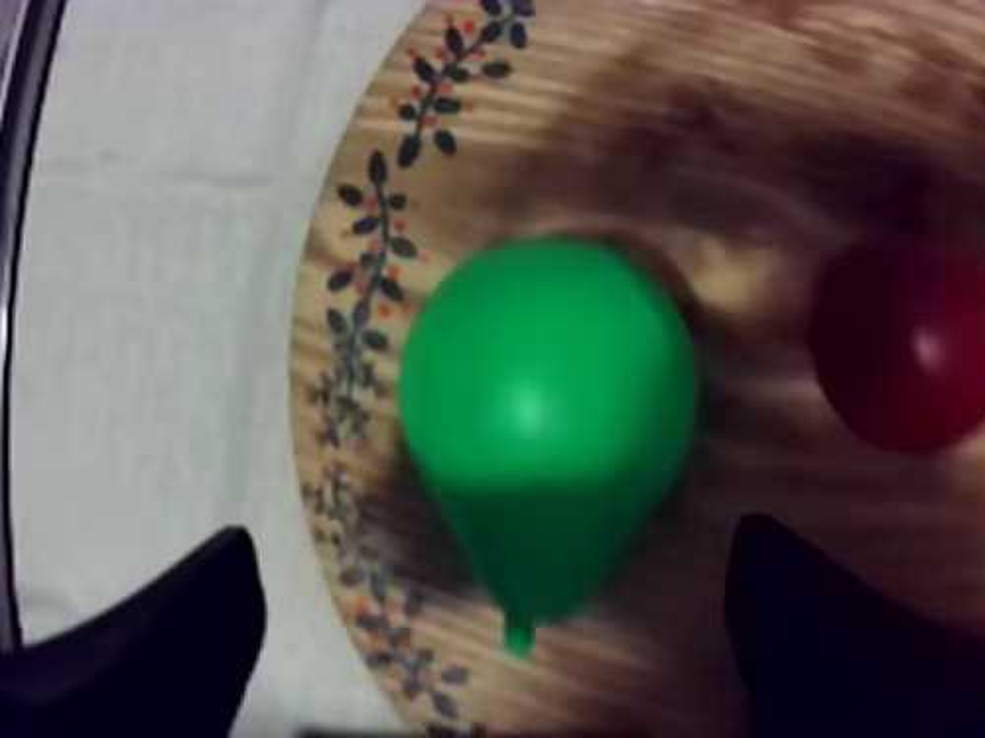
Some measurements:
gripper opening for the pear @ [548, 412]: 58 millimetres.
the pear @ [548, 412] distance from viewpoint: 135 millimetres.
